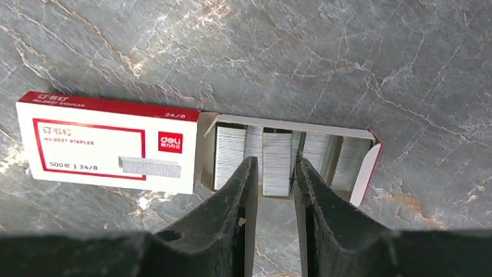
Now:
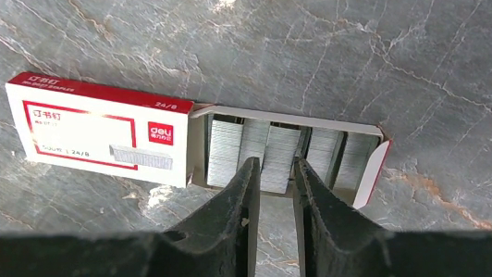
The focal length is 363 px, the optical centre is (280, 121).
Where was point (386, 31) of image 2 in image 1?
[379, 70]
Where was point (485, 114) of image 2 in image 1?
[460, 142]
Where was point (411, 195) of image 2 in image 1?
[395, 212]
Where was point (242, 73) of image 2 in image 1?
[252, 102]
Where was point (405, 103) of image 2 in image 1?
[393, 131]
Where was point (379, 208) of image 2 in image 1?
hidden
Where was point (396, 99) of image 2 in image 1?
[385, 128]
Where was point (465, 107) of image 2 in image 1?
[444, 136]
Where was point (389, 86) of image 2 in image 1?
[380, 116]
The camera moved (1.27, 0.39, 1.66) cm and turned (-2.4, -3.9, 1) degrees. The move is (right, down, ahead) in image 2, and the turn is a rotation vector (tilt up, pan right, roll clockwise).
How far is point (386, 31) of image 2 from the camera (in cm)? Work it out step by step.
In image 1: (379, 70)
Lens distortion: small
With the camera's turn undone = (379, 70) rotated by (2.4, 3.9, -1) degrees = (406, 51)
Shift in x = 406 - 386 = 20 px
Pixels from centre = 406 - 280 = 126 px
Depth = (focal length · move right - pixels from centre · move ahead) / shift = (363 · 1.27 - 126 · 1.66) / 20 = (461.01 - 209.16) / 20 = 251.85 / 20 = 12.6 cm
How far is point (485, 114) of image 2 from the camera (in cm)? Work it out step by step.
In image 1: (460, 142)
Lens distortion: small
With the camera's turn undone = (460, 142) rotated by (2.4, 3.9, -1) degrees = (492, 124)
Shift in y = 124 - 114 = 10 px
Pixels from centre = 124 - 121 = 3 px
Depth = (focal length · move down - pixels from centre · move ahead) / shift = (363 · 0.39 - 3 · 1.66) / 10 = (141.57 - 4.98) / 10 = 136.59 / 10 = 13.7 cm
